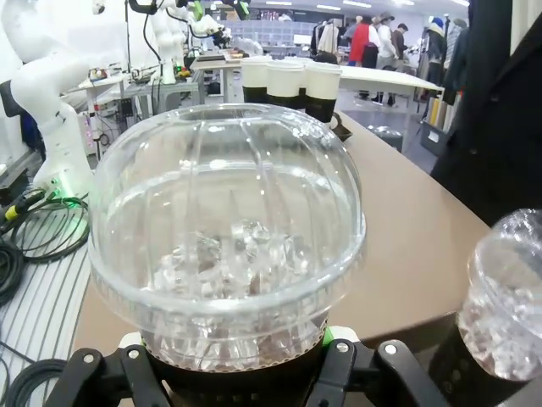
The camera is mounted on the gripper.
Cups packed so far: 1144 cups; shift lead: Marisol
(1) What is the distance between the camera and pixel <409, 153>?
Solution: 3104 mm.
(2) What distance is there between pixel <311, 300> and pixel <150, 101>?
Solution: 2537 mm.
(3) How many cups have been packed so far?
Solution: So far, 1144 cups have been packed.
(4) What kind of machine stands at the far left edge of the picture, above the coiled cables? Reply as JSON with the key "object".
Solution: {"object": "robot arm"}
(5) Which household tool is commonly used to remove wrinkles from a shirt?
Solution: An iron
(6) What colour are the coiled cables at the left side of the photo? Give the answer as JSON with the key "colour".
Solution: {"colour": "black"}
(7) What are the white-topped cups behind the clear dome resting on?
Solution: A table
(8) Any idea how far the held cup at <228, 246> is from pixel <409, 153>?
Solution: 3446 mm.
